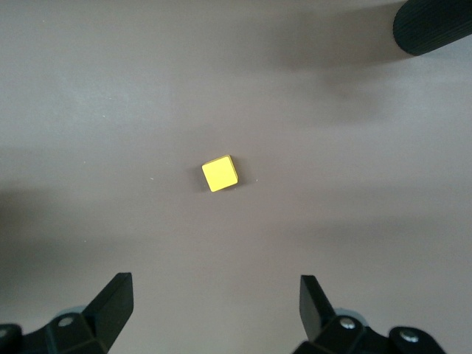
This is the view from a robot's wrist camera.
Fingertips: closer than 0.2 m to the small bright yellow cube?
no
